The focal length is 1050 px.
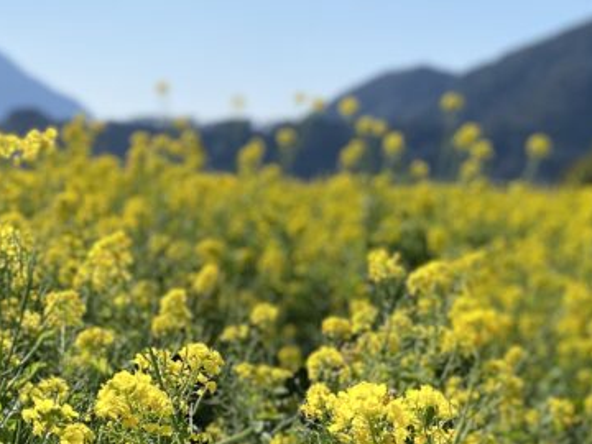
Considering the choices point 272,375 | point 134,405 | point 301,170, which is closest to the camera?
point 134,405

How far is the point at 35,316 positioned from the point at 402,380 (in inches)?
56.3

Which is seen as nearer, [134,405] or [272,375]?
[134,405]

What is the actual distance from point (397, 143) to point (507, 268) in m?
2.13

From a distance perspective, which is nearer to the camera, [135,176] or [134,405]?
[134,405]

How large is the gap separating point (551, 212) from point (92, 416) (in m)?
8.56

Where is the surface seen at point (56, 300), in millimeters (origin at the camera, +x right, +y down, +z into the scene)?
(-701, 226, 3025)

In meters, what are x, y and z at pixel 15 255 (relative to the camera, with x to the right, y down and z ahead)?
(-0.86, 0.10, 3.16)

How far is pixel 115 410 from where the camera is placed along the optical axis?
190 centimetres

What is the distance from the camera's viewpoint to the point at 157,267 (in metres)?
5.23

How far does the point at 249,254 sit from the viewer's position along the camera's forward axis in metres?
6.52

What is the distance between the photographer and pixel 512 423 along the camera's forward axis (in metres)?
4.04

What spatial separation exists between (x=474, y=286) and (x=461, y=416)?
2148mm

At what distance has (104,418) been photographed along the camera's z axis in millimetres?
2300

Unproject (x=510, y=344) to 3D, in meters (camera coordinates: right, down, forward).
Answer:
(1.13, 0.67, 5.85)

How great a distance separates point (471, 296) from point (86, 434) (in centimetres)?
251

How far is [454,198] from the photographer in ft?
30.8

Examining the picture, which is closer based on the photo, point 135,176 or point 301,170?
point 135,176

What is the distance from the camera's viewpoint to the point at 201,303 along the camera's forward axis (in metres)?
4.67

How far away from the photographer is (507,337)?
5788mm

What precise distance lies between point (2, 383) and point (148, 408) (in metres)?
0.81

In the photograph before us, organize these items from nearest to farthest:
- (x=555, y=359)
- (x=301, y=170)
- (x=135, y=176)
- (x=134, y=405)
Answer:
(x=134, y=405) → (x=555, y=359) → (x=135, y=176) → (x=301, y=170)

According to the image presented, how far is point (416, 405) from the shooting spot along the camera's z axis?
218cm
